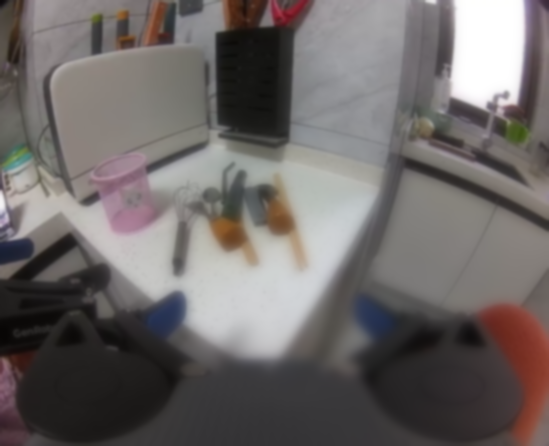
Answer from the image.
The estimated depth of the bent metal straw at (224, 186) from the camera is 457 mm.
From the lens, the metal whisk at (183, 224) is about 338 mm away.
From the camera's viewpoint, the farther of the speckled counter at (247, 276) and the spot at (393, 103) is the spot at (393, 103).
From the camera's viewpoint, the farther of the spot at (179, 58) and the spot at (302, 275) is the spot at (179, 58).
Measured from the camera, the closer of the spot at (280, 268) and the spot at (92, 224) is the spot at (280, 268).
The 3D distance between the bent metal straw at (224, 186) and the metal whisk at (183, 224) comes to 140 mm.
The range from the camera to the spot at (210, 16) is 469 mm.
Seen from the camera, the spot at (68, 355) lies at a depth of 48 mm.
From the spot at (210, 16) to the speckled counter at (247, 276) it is 600 mm.
